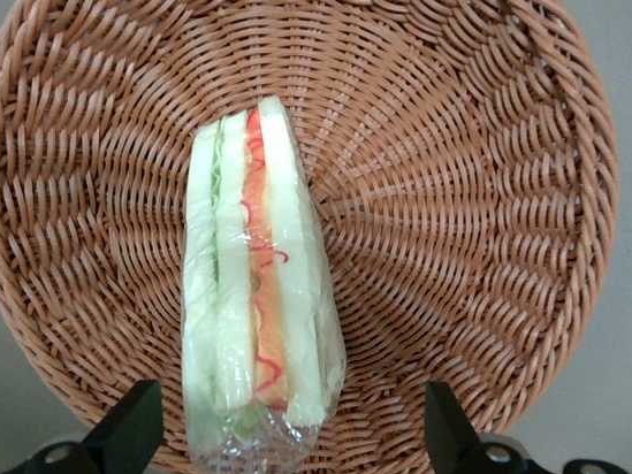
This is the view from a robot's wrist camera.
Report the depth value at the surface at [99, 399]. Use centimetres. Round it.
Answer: 23
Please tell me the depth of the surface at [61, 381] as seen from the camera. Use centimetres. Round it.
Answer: 23
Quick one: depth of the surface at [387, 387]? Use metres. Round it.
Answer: 0.26
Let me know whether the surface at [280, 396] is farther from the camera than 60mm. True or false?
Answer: true
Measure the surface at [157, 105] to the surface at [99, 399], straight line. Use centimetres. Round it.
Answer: 16
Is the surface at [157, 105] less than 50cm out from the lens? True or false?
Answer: true
